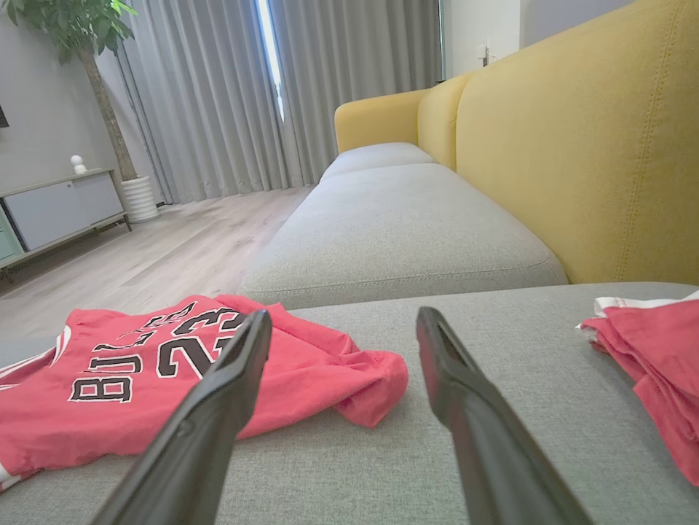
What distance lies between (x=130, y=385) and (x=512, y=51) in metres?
1.90

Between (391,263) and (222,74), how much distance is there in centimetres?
347.0

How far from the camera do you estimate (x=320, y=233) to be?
0.73m

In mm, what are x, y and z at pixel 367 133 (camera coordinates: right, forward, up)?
(126, 2662, 924)

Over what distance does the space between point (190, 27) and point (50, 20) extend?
3.543 ft

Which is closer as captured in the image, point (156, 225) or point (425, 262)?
point (425, 262)

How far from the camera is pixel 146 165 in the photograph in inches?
139.69

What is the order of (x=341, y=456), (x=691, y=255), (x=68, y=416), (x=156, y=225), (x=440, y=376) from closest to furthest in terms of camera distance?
(x=440, y=376) < (x=341, y=456) < (x=68, y=416) < (x=691, y=255) < (x=156, y=225)

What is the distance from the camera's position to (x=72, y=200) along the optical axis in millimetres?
2282

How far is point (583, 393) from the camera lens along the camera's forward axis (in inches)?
9.54

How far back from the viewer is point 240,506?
18.9cm

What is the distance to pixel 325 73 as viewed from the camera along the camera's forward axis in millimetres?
3314

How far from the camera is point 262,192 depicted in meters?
3.56

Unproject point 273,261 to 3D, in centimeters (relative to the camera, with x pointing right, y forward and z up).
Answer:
(-14.1, 66.3, 0.2)

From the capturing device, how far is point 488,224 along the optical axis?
699 mm

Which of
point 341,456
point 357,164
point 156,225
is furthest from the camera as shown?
point 156,225

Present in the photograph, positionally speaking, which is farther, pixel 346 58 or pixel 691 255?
pixel 346 58

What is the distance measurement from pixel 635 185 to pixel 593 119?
0.12m

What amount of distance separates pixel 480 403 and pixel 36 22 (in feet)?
12.08

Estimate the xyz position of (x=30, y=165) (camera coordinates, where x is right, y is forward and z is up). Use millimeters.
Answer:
(-2170, 2373, 666)

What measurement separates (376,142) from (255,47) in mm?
1566

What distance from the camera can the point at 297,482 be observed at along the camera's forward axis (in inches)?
7.82

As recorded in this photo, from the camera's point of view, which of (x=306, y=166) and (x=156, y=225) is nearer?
(x=156, y=225)
